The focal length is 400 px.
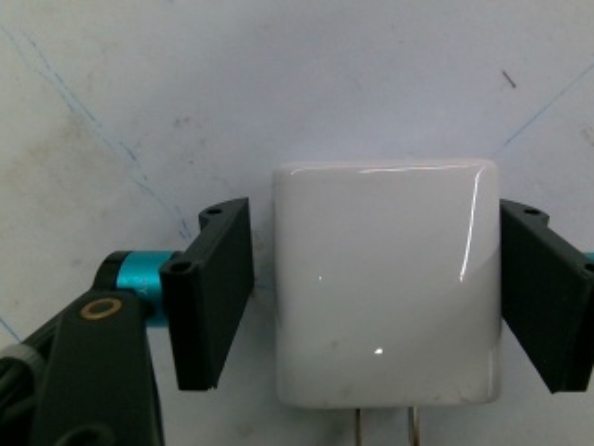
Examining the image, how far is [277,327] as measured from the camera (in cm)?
7.9

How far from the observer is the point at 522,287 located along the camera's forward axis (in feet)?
0.237

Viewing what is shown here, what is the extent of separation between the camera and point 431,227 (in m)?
0.073

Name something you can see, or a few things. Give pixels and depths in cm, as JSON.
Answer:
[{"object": "white square charger", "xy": [387, 279], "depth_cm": 7.4}]

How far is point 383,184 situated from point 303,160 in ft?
0.121

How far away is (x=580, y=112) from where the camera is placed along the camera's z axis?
0.326 ft

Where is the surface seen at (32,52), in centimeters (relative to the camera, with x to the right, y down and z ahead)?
(-7.0, -4.5, 11.3)

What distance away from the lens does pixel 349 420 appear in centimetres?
10.5

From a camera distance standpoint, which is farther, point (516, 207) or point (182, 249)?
point (182, 249)

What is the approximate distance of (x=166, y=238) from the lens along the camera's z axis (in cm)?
10.9

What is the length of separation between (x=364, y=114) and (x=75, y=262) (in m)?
0.086

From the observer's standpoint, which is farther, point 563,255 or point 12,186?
point 12,186

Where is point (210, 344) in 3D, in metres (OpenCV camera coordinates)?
(-0.015, 0.021, 0.072)

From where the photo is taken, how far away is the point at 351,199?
7.4 centimetres

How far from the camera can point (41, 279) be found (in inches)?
4.41

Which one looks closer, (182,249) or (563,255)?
(563,255)

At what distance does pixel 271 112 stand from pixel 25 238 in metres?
0.073
